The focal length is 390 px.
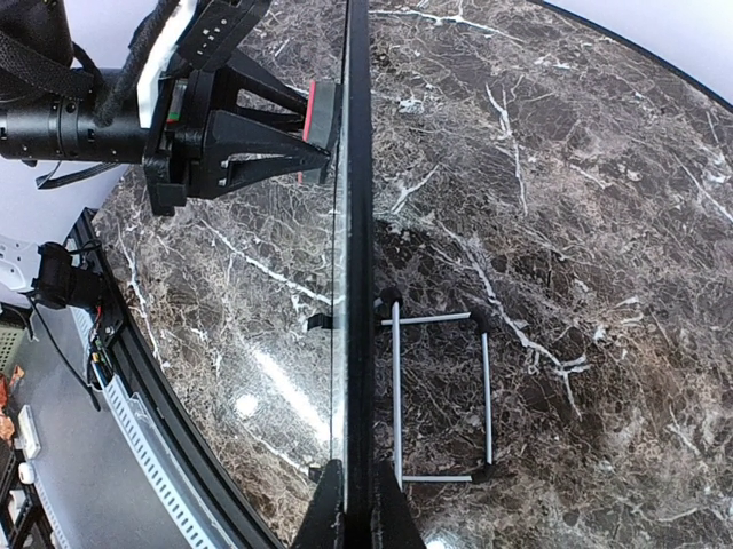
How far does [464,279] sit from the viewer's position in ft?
1.174

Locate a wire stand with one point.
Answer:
[441,395]

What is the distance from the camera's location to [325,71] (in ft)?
1.614

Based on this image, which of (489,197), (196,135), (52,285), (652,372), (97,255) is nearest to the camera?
(196,135)

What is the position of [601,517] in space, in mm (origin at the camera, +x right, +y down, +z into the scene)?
(218, 215, 254)

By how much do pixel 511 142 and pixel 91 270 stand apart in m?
0.661

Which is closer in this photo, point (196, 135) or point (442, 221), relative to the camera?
point (196, 135)

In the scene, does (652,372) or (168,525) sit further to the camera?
(168,525)

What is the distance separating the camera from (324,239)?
0.423m

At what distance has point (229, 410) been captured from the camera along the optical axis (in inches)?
16.21

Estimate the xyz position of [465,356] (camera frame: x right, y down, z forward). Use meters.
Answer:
(0.098, 0.073, 0.340)

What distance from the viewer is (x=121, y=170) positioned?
65.1cm

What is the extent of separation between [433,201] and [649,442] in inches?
12.38

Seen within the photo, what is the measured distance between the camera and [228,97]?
209 mm

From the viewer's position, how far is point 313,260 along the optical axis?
42.1cm

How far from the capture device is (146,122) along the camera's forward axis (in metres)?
0.163

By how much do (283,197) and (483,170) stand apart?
0.762ft

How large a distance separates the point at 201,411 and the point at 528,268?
39.4 cm
